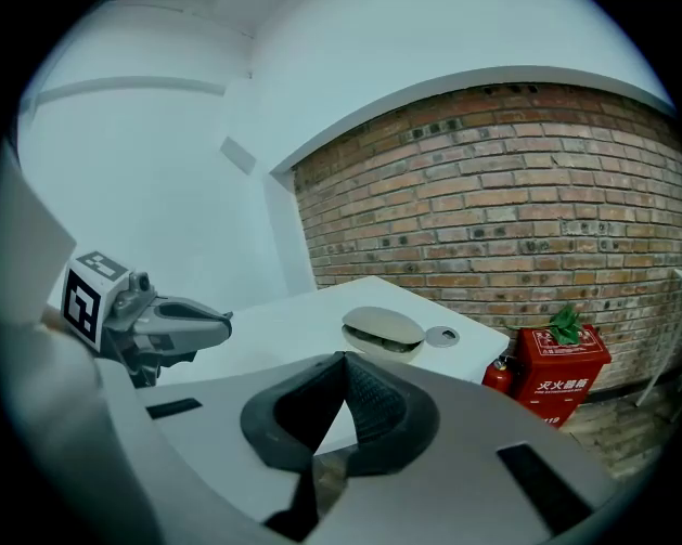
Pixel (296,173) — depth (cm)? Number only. 89.6
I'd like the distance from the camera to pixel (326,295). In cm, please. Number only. 64.2
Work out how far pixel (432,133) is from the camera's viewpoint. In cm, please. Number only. 45.5
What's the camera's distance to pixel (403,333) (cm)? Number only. 26.2
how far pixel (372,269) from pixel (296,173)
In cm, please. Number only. 73.6
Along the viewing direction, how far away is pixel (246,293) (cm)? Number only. 77.3
